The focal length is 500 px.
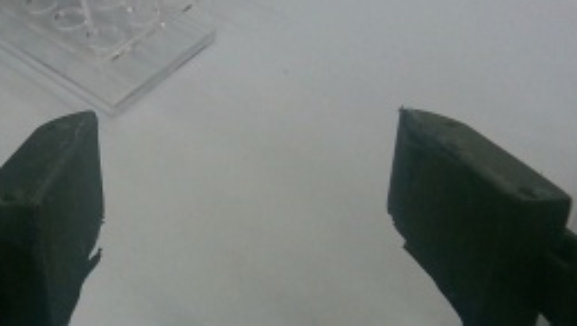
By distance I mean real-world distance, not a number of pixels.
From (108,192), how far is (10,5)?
0.163m

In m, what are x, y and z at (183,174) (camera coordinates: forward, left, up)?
(0.218, 0.047, -0.005)

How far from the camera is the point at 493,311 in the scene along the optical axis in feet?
0.272

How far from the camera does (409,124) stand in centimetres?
9.9

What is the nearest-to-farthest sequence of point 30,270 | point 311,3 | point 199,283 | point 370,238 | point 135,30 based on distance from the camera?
1. point 30,270
2. point 199,283
3. point 370,238
4. point 135,30
5. point 311,3

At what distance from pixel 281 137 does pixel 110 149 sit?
81 mm

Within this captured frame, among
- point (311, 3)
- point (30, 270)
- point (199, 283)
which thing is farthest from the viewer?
point (311, 3)

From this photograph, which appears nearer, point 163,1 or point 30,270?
point 30,270

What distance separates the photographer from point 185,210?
0.207 m

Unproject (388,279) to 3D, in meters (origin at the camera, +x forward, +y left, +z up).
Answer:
(0.197, -0.037, -0.044)

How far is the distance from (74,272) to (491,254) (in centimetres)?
6.6

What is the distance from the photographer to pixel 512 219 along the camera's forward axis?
77mm

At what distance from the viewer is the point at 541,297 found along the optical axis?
8.1cm

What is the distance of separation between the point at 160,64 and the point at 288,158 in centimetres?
8.9

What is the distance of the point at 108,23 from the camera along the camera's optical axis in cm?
23.3

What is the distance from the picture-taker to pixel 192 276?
18.8cm

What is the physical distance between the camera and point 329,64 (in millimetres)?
273

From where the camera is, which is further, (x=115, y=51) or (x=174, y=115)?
(x=174, y=115)

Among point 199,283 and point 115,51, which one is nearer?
point 199,283

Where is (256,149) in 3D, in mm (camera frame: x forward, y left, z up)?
(232, 15, 6)

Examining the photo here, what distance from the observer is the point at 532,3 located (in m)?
0.322

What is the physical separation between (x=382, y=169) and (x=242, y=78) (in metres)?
0.087
